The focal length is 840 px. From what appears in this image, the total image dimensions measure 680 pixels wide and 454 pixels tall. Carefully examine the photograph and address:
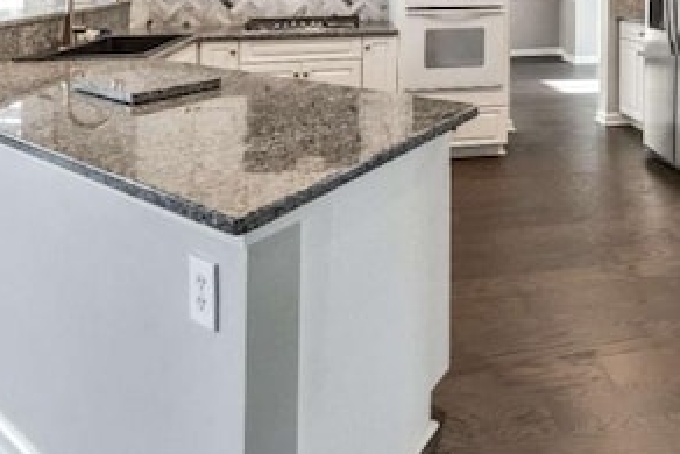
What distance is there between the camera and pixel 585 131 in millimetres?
6537

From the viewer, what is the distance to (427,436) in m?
2.29

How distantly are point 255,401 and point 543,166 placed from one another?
4323 millimetres

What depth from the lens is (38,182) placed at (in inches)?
77.6

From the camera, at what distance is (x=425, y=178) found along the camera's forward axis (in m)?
2.09

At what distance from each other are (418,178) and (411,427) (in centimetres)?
64

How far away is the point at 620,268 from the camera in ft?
11.7

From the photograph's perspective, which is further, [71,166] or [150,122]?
[150,122]

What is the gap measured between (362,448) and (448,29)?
13.5ft

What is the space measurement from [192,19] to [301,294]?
15.5ft

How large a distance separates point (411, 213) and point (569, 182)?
3217 mm

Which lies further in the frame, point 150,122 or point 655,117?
point 655,117

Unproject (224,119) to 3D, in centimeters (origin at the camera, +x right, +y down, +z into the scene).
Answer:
(-28, -27, 208)

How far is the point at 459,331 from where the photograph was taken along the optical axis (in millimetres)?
2999

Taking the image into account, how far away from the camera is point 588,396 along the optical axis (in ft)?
8.22

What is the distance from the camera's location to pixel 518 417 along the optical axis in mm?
2408

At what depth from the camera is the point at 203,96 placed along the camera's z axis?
247 centimetres

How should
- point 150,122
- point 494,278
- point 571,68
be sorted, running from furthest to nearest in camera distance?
point 571,68, point 494,278, point 150,122

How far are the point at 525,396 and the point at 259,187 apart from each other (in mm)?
1414

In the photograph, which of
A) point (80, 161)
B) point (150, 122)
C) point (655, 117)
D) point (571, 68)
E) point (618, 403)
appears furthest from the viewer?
point (571, 68)

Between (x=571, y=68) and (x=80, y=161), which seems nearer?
(x=80, y=161)

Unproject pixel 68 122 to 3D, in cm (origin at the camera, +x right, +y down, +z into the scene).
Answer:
(-64, -25, 206)

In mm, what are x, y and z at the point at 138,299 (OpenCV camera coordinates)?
(-372, 130, 1639)
